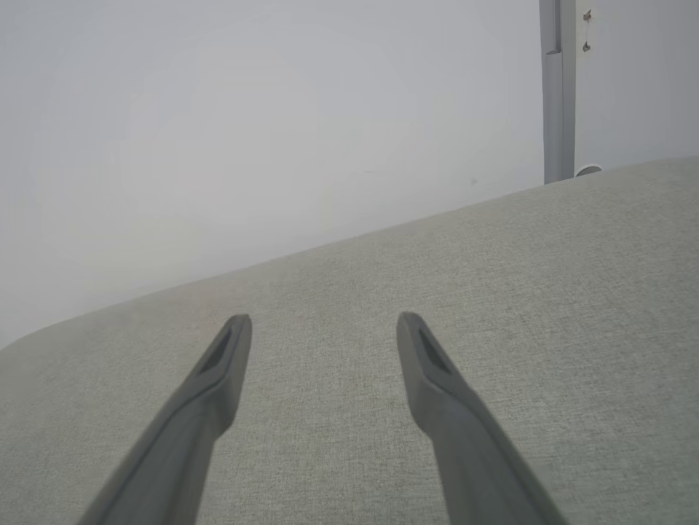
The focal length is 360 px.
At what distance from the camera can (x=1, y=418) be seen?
0.366 meters

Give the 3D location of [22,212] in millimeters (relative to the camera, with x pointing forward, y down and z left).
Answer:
(589, -90, 583)

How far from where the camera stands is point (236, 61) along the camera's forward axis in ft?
1.595

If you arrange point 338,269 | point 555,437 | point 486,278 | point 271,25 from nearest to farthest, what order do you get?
point 555,437 < point 486,278 < point 338,269 < point 271,25

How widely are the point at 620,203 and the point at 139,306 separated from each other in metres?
0.562

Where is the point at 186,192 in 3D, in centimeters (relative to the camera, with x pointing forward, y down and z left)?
(58.0, -11.7, 26.9)

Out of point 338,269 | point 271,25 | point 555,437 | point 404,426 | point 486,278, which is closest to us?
point 555,437

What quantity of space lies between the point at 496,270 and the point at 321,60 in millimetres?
373

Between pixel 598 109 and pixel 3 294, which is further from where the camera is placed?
pixel 3 294

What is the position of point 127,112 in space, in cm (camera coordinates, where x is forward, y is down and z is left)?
(51.1, -22.5, 33.2)

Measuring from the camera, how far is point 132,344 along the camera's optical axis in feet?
1.282

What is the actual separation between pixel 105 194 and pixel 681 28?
923 mm

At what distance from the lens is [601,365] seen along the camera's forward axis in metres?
0.219

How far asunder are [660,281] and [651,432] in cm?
11.7

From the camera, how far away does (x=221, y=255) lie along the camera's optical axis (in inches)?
25.30

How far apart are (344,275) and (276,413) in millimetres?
157

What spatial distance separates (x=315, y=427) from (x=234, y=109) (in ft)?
1.506

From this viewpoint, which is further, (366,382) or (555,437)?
(366,382)

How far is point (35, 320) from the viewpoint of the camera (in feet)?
2.350

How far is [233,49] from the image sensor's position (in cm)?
47.8

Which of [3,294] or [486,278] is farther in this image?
[3,294]

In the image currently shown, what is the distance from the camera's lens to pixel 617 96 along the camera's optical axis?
59.0 cm

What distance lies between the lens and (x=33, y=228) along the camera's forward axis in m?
0.606
